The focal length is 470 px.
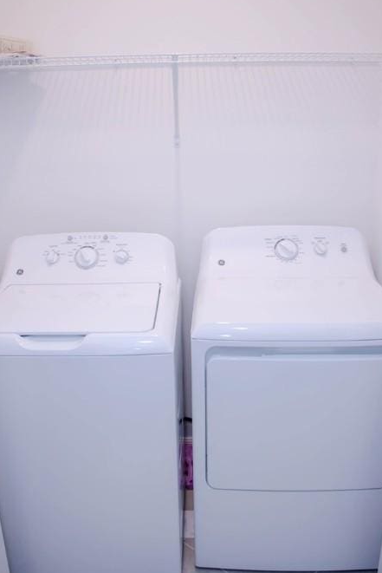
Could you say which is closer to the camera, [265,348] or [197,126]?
[265,348]

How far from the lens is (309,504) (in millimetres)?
1532

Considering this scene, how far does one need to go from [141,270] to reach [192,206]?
42 cm

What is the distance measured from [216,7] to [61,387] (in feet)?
4.85

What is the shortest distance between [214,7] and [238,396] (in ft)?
4.66

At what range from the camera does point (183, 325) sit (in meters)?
2.10

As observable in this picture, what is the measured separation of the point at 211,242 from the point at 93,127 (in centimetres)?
67

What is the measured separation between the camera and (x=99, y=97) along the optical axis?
1848mm

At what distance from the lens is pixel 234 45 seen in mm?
1792

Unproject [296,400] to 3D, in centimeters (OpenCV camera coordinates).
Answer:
(32, 34, 141)

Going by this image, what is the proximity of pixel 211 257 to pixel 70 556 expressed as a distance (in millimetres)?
1145

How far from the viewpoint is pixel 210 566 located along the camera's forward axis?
1.64 m

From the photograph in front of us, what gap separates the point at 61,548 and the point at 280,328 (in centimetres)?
102

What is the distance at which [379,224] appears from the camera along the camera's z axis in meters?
1.88

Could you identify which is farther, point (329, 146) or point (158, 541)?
point (329, 146)

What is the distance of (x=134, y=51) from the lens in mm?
1795

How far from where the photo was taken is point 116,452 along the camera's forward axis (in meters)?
1.39

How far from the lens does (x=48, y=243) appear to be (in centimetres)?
177

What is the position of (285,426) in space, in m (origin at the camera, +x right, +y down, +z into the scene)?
(0.29, 0.43, 1.43)

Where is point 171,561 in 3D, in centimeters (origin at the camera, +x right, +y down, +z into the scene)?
(-6, 91, 153)
